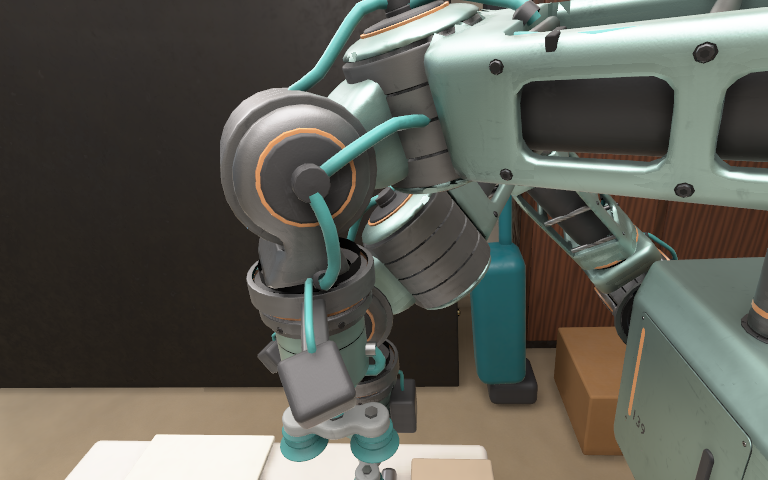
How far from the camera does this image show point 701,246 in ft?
6.249

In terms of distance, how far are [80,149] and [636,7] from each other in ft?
6.574

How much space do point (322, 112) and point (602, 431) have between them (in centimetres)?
175.4

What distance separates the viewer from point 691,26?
128mm

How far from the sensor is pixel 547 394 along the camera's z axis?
1910mm

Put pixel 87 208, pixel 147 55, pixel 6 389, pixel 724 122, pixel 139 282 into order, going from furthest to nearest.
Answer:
pixel 6 389
pixel 139 282
pixel 87 208
pixel 147 55
pixel 724 122

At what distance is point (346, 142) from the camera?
0.191 m

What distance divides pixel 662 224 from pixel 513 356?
2.912ft

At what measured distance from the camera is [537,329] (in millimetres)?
2145

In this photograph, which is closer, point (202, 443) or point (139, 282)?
point (202, 443)

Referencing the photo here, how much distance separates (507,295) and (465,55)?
4.958 feet

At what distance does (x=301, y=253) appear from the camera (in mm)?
204

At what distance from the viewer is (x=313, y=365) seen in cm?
16.3

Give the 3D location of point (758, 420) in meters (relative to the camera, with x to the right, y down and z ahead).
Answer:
(0.308, 0.149, 0.361)

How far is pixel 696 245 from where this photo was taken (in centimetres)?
190.5

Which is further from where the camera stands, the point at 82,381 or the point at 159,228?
the point at 82,381

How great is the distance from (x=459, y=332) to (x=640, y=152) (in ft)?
7.532

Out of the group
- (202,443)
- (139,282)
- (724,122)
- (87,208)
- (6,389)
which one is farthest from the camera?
(6,389)

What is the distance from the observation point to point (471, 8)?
0.199 meters

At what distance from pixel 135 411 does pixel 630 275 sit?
2187mm

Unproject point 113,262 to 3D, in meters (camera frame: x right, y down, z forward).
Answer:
(-1.168, 0.097, 1.893)

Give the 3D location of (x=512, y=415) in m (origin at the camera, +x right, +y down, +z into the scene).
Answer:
(0.533, 0.728, 1.819)
